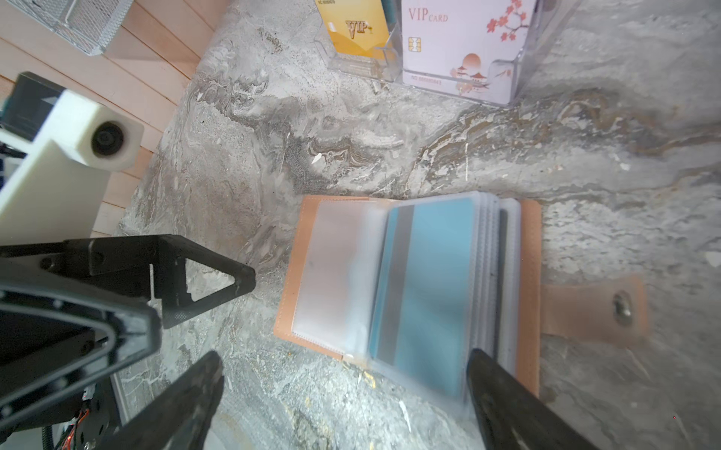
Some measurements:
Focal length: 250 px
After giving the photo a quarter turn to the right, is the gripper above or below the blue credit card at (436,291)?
Above
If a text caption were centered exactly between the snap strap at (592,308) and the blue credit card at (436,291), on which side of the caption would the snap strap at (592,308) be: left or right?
Right
